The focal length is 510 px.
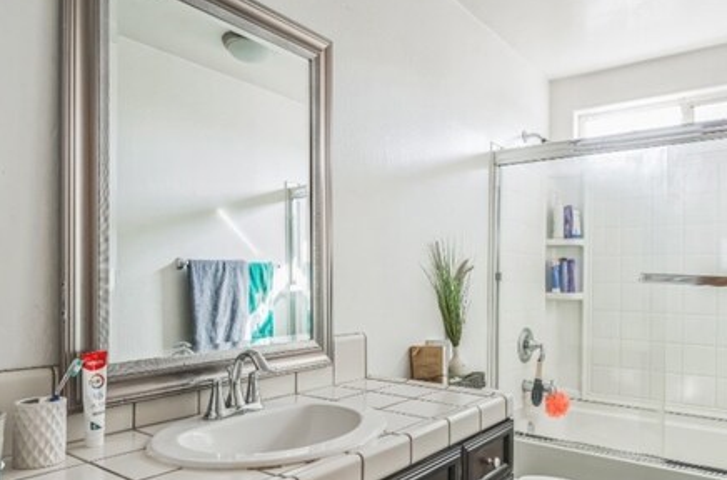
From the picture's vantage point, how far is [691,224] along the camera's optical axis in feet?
7.72

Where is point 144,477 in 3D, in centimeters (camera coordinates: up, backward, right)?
(-40, -87, -36)

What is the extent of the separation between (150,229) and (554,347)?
222 centimetres

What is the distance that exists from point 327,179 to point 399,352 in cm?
73

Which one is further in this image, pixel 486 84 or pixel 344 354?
pixel 486 84

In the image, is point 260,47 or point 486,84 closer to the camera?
point 260,47

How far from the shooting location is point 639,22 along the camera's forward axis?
2.49 meters

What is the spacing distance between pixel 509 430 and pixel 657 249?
155 centimetres

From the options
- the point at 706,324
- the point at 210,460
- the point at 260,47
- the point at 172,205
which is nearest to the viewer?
the point at 210,460

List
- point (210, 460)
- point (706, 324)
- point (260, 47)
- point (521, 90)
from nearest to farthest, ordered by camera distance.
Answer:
point (210, 460), point (260, 47), point (706, 324), point (521, 90)

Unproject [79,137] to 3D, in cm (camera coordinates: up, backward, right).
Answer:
(20, -112, -57)

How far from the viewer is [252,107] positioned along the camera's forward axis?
4.94ft

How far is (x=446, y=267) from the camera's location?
2.21 metres

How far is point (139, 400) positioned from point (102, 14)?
2.73ft

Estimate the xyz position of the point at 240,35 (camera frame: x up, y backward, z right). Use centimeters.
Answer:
(55, -149, -33)

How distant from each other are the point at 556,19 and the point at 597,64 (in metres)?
0.68

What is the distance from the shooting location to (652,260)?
2438 millimetres

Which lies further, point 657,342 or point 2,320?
point 657,342

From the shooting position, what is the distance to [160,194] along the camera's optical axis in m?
1.28

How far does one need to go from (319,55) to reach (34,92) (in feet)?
2.70

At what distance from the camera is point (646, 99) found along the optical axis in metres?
2.91

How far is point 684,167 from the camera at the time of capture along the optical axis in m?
2.33

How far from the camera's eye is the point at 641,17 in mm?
2440
